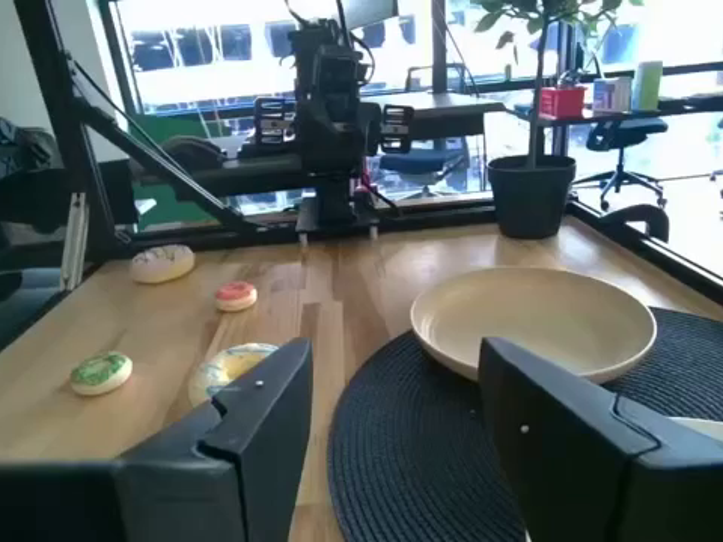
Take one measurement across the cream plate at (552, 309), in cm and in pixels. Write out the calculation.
True size ~ 19.1 cm
Edge pixels: (411, 322), (655, 325)
Size in the image = sqrt((655 - 411)**2 + (325 - 322)**2) = 244 px
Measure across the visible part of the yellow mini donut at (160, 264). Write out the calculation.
True size ~ 8.5 cm
Edge pixels: (129, 270), (193, 258)
Size in the image = sqrt((193 - 129)**2 + (270 - 258)**2) = 65 px
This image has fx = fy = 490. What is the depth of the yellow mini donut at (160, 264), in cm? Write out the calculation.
Distance = focal length * true size / size in the image = 490 * 8.5 / 65 = 64.1 cm
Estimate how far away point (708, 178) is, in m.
3.452
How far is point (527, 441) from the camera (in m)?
0.083
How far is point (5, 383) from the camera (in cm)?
45.5
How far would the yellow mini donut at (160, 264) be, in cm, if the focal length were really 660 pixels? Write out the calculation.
Distance = focal length * true size / size in the image = 660 * 8.5 / 65 = 86.3 cm
